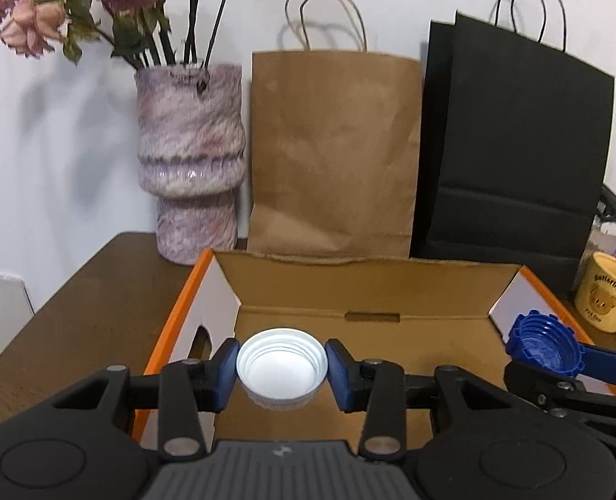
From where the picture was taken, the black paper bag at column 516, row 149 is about 0.328 meters away.
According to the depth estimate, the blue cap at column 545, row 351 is 0.160 meters from the camera.
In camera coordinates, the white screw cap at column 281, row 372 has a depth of 0.139 meters.
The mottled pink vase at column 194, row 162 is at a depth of 0.343 meters.
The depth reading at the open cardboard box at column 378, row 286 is 0.330 meters.
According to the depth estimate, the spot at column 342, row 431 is 0.223 meters from the camera.
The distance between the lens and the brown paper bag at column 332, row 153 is 0.387 meters.
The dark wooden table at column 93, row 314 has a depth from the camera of 0.307 meters.
